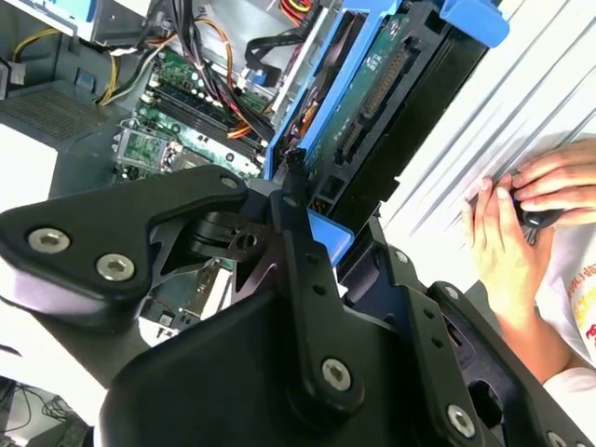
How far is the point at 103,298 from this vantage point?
6.3 centimetres

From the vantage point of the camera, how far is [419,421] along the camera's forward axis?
0.224 ft

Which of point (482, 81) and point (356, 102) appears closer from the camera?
point (356, 102)

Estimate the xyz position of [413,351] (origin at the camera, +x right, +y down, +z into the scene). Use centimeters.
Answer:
(2.5, 2.8, 8.0)

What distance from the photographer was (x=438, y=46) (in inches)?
4.12

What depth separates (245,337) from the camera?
71 millimetres

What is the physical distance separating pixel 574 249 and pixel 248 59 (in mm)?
616

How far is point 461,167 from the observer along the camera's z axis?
1.568 feet

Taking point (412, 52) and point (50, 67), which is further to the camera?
point (50, 67)

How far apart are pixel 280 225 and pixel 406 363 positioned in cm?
4.7

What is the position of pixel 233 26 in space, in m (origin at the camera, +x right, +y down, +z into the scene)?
(-0.071, -0.220, 0.414)

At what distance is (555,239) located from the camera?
598mm

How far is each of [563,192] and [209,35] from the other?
1.448ft

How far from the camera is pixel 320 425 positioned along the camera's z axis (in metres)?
0.061

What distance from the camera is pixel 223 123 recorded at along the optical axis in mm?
433

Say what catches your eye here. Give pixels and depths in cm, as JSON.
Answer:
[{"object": "disk", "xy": [372, 112], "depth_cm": 11.8}]

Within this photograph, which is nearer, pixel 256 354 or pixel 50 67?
pixel 256 354

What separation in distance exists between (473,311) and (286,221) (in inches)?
2.49
